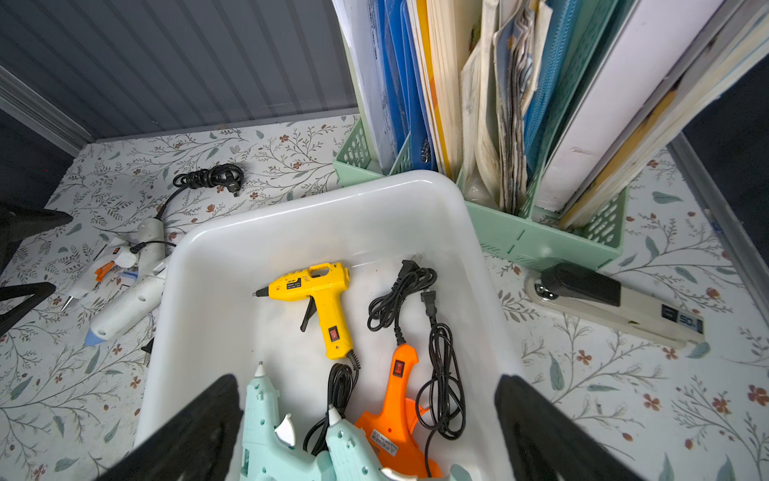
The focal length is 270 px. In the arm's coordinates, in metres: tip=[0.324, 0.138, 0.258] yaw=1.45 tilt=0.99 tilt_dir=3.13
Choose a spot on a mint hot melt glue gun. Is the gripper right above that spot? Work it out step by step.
Mint hot melt glue gun: pixel (273, 459)
Going straight down, the gripper lands at: (409, 398)
Error right in the picture ≈ -0.133 m
Error up in the picture ≈ -0.049 m
Picture right, in the arm's axes = (cos(yaw), sin(yaw)) = (cos(1.45), sin(1.45)) = (0.121, 0.993)
Picture up, in the arm's axes = (-sin(yaw), cos(yaw)) = (-0.993, 0.121)
Move = error right × picture right + error up × picture up = -0.133 × (0.121, 0.993) + (-0.049) × (-0.993, 0.121) = (0.033, -0.138) m
Target = tip + move = (0.324, 0.138) + (0.033, -0.138) = (0.357, 0.000) m
Distance to move = √(0.033² + (-0.138)²) = 0.142 m
Lined up (within 0.02 m)? 0.142 ≥ 0.02, so no
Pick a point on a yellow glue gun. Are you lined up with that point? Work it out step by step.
Yellow glue gun: pixel (319, 283)
Going straight down, the gripper lands at: (409, 398)
Error right in the picture ≈ -0.106 m
Error up in the picture ≈ 0.120 m
Picture right, in the arm's axes = (cos(yaw), sin(yaw)) = (cos(1.45), sin(1.45)) = (0.121, 0.993)
Picture up, in the arm's axes = (-sin(yaw), cos(yaw)) = (-0.993, 0.121)
Move = error right × picture right + error up × picture up = -0.106 × (0.121, 0.993) + 0.120 × (-0.993, 0.121) = (-0.132, -0.091) m
Target = tip + move = (0.324, 0.138) + (-0.132, -0.091) = (0.192, 0.047) m
Distance to move = √((-0.132)² + (-0.091)²) = 0.160 m
Lined up (within 0.02 m)? 0.160 ≥ 0.02, so no
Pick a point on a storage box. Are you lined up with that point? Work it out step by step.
Storage box: pixel (222, 329)
Going straight down, the gripper lands at: (409, 398)
Error right in the picture ≈ -0.209 m
Error up in the picture ≈ 0.064 m
Picture right, in the arm's axes = (cos(yaw), sin(yaw)) = (cos(1.45), sin(1.45)) = (0.121, 0.993)
Picture up, in the arm's axes = (-sin(yaw), cos(yaw)) = (-0.993, 0.121)
Move = error right × picture right + error up × picture up = -0.209 × (0.121, 0.993) + 0.064 × (-0.993, 0.121) = (-0.089, -0.200) m
Target = tip + move = (0.324, 0.138) + (-0.089, -0.200) = (0.235, -0.062) m
Distance to move = √((-0.089)² + (-0.200)²) = 0.219 m
Lined up (within 0.02 m)? 0.219 ≥ 0.02, so no
